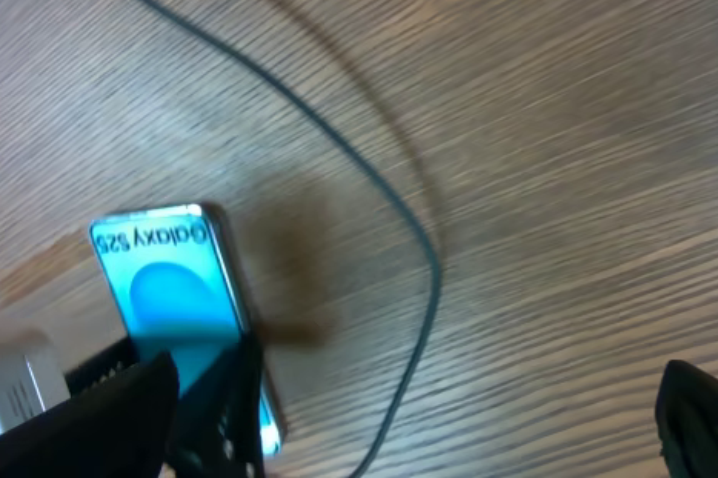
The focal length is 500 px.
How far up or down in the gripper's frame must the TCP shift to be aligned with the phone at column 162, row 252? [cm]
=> down: 5.3cm
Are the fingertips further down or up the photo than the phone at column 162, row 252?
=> down
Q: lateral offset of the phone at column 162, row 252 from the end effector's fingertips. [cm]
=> left: 12.6cm
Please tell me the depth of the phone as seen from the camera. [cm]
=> 24.2cm
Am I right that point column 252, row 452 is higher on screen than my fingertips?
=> no
